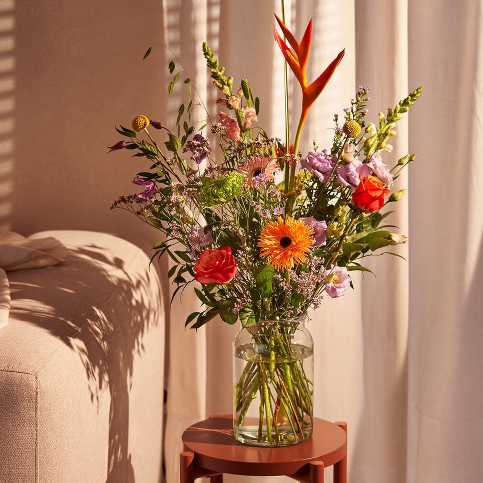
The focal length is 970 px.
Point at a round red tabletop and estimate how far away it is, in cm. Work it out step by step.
Pixel: (260, 459)
Edge pixels: (185, 448), (345, 451)
Apparent size = √((345 − 185)² + (451 − 448)²) = 160 px
Real size ≈ 31.9 cm
Distance from the camera = focal length × real size ÷ apparent size = 970 × 31.9 ÷ 160 = 193.4 cm
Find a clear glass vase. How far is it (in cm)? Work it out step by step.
Pixel: (273, 383)
Edge pixels: (270, 445), (276, 320)
Apparent size = √((276 − 270)² + (445 − 320)²) = 125 px
Real size ≈ 24.9 cm
Distance from the camera = focal length × real size ÷ apparent size = 970 × 24.9 ÷ 125 = 193.2 cm
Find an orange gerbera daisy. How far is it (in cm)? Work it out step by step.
Pixel: (285, 242)
Edge pixels: (261, 255), (311, 228)
Apparent size = √((311 − 261)² + (255 − 228)²) = 57 px
Real size ≈ 10.3 cm
Distance from the camera = focal length × real size ÷ apparent size = 970 × 10.3 ÷ 57 = 175.3 cm
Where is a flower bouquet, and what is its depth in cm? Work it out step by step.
Pixel: (266, 227)
Edge pixels: (272, 444), (275, 16)
Apparent size = √((275 − 272)² + (444 − 16)²) = 428 px
Real size ≈ 83.8 cm
Distance from the camera = focal length × real size ÷ apparent size = 970 × 83.8 ÷ 428 = 189.9 cm
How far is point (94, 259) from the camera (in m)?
2.309
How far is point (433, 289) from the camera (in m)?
2.454
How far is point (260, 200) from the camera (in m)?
1.861
